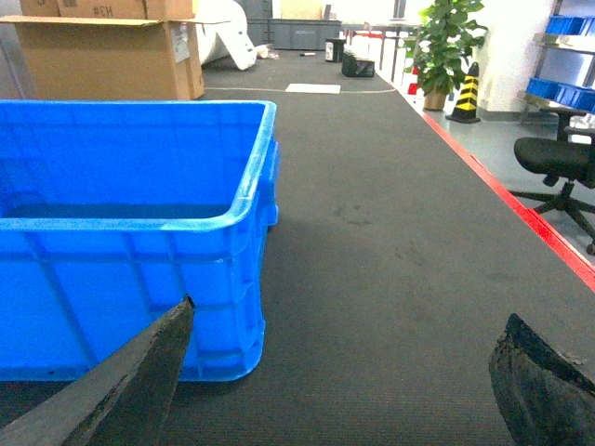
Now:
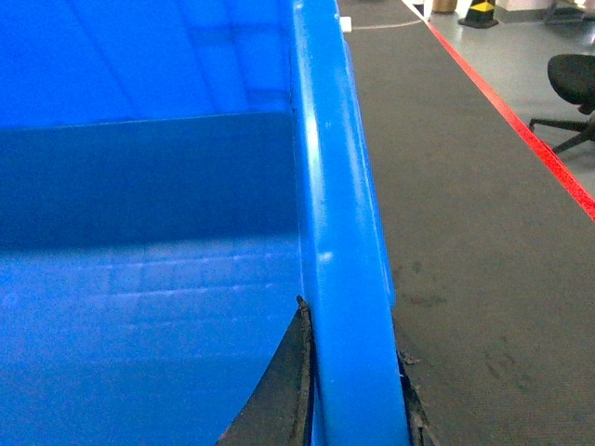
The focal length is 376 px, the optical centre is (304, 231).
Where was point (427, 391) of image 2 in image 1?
on the gripper
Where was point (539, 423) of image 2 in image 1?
[425, 278]
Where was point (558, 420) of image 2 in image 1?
[439, 278]
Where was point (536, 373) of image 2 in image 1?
[430, 257]
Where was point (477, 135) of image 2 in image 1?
[424, 149]
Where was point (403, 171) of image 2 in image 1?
[360, 164]
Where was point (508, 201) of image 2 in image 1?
[437, 181]
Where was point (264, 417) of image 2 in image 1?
on the gripper
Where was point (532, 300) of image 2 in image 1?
[439, 226]
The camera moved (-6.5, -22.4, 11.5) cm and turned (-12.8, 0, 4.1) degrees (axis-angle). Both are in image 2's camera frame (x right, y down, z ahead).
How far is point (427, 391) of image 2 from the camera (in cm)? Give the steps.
Same point in image 1: it moves with the camera, so can't triangulate
Estimated depth ≈ 6.9 cm
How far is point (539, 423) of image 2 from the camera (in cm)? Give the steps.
Same point in image 1: (425, 278)
Lens distortion: small
Corrected for the turn = (425, 278) rotated by (12.8, 0, -4.1) degrees = (425, 185)
Shift in y = 185 − 423 = -238 px
Pixels from centre = 185 − 231 = -46 px
Depth = (focal length × move down − pixels from centre × move ahead) ÷ shift = (376 × (-22.4) − (-46) × 11.5) ÷ (-238) = (-8422.4 − (-529)) ÷ (-238) = -7893.4 ÷ (-238) = 33.2 cm
